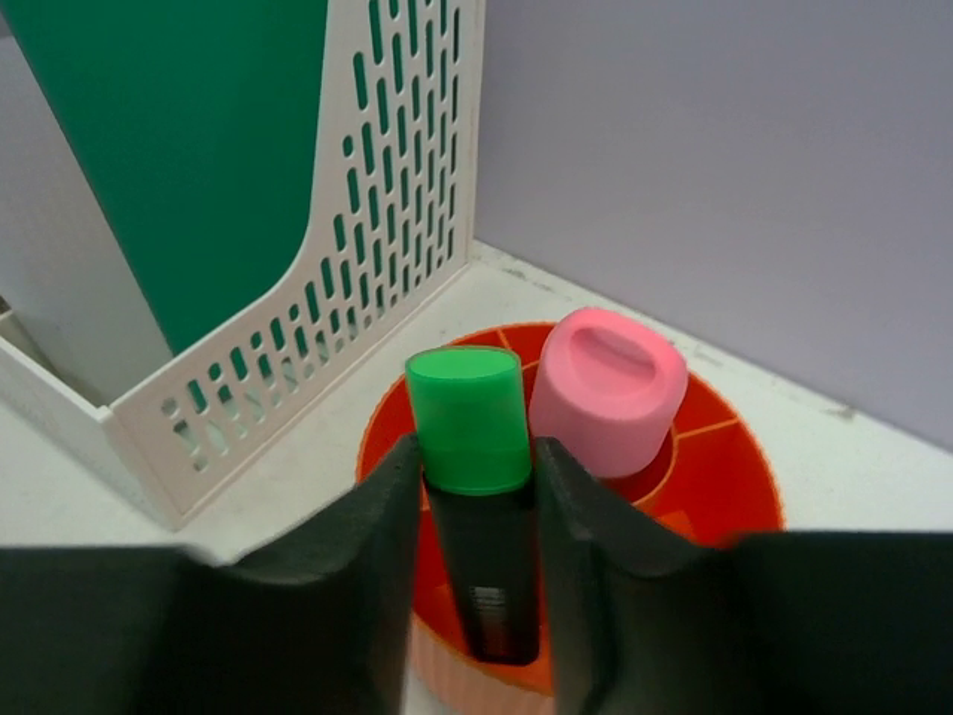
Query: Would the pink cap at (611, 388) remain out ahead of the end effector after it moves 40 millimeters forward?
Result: No
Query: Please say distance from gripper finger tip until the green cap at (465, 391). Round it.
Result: 1 inch
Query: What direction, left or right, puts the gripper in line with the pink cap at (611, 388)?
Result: Right
